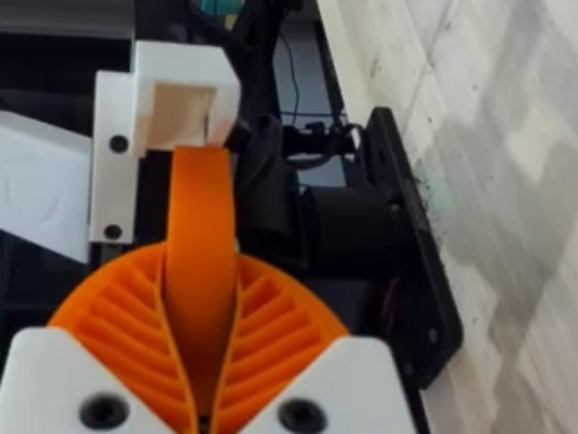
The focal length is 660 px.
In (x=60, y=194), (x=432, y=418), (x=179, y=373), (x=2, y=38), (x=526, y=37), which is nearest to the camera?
(x=179, y=373)

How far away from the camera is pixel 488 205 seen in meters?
0.36

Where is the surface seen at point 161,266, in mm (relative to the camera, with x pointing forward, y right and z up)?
(154, -30, -12)

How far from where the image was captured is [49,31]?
2784 mm

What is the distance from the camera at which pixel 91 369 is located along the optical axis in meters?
0.12

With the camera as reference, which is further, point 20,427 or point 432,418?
point 432,418

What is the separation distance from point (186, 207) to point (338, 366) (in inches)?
2.35

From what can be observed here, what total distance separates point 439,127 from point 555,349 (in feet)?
0.53

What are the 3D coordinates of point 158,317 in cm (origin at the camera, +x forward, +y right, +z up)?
(14.0, -2.8, -2.2)

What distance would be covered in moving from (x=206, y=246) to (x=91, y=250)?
0.512 ft

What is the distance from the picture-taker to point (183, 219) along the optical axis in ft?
0.53

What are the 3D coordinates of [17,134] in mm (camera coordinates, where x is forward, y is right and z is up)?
(286, -123, 38)

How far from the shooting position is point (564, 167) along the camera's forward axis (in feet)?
0.99

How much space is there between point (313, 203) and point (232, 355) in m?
0.28

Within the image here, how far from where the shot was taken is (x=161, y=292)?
0.495 ft

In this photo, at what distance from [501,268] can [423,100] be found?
0.14 meters

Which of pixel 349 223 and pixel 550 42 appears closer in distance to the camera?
pixel 550 42

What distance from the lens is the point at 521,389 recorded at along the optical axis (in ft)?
1.06

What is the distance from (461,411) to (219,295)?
0.867 ft

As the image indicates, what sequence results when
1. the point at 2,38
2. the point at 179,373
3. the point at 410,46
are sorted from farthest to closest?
1. the point at 2,38
2. the point at 410,46
3. the point at 179,373

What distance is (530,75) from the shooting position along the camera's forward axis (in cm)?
33.0

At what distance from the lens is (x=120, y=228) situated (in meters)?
0.27

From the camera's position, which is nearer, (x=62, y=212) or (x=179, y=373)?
(x=179, y=373)
